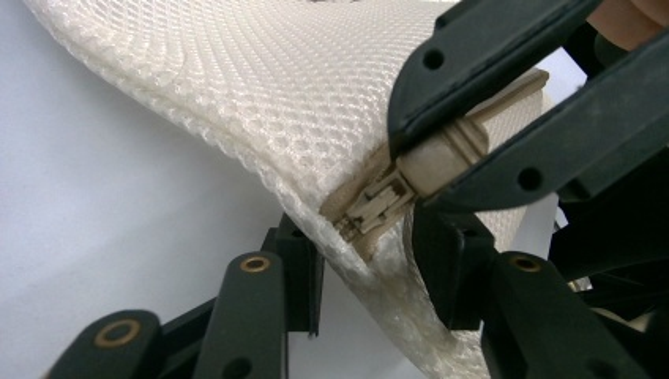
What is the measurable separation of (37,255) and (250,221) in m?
0.050

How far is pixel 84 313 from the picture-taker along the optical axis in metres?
0.075

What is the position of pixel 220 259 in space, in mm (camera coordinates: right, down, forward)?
(-32, 20, 96)

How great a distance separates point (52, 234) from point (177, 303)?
0.032 meters

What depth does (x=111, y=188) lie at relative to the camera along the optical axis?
0.292ft

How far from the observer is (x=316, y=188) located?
0.066 m

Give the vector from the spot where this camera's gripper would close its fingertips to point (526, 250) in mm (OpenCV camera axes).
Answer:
(92, 25, 68)

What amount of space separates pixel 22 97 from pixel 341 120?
8.3 cm

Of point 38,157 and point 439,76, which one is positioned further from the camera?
point 38,157

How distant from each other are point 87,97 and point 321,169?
77 mm

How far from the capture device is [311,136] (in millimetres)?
73

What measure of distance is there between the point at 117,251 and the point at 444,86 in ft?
0.272

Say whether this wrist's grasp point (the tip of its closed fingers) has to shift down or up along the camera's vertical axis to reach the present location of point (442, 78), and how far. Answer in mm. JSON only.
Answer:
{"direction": "up", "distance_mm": 24}

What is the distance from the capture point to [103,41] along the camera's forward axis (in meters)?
0.080

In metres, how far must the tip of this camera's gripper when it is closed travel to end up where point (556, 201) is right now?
0.176

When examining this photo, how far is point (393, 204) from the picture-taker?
0.217ft

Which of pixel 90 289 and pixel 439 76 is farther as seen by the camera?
pixel 90 289

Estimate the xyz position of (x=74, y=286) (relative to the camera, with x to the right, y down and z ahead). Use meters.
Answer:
(-0.058, 0.022, 0.076)

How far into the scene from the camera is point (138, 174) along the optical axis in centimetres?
9.4

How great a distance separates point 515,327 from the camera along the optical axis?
0.161 feet

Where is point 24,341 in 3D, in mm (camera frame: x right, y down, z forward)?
(-62, 30, 68)

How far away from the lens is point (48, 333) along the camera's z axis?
7.1cm

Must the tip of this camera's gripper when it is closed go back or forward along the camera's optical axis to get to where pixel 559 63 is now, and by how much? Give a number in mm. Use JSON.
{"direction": "forward", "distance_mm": 259}

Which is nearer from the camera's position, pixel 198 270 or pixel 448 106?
pixel 448 106

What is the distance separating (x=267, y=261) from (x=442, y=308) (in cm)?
3.6
